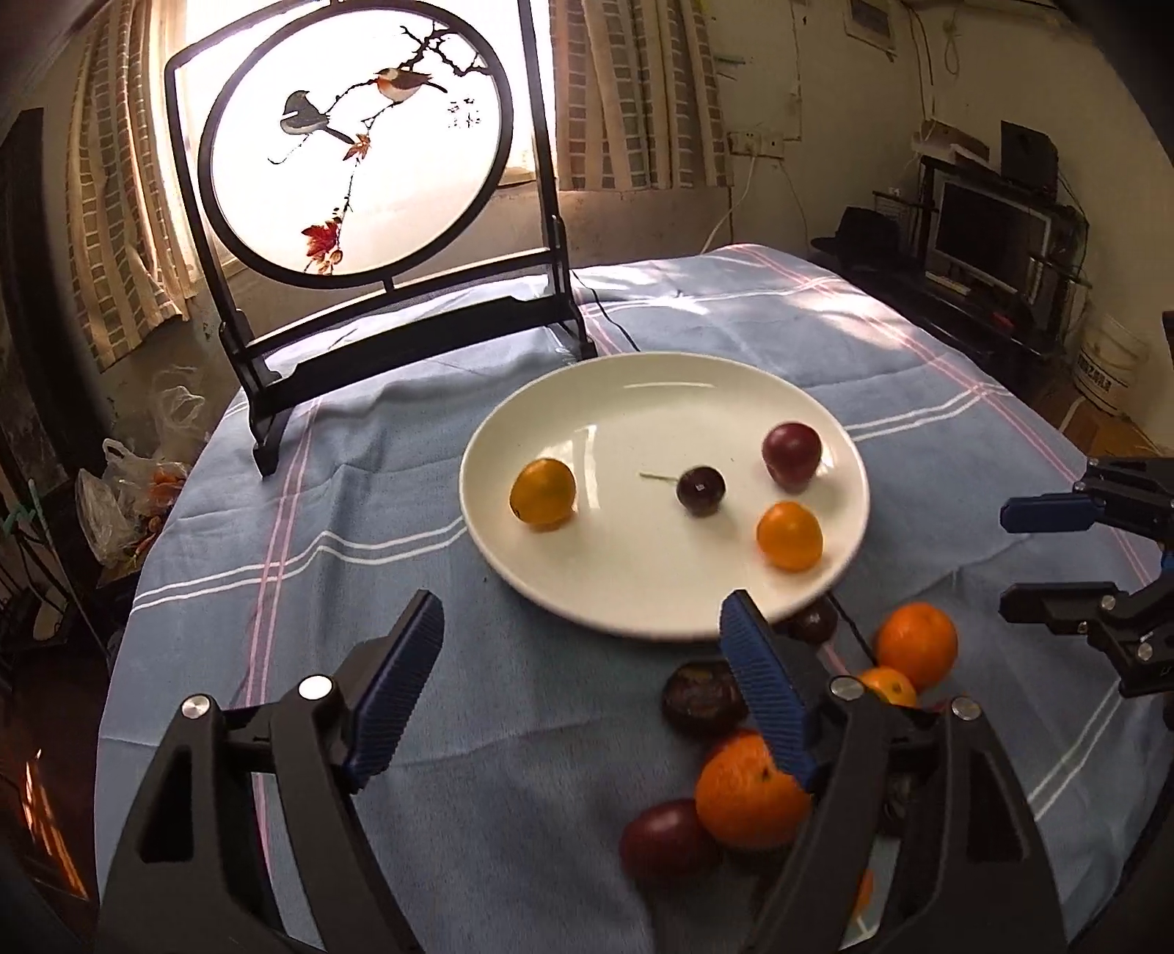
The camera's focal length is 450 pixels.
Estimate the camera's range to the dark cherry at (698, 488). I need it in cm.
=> About 25.4 centimetres
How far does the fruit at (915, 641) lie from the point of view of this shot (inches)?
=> About 6.1 inches
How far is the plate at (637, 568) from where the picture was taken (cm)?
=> About 24.1 centimetres
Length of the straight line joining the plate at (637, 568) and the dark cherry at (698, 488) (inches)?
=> About 2.3 inches
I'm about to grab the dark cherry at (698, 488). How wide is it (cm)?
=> About 2.9 centimetres
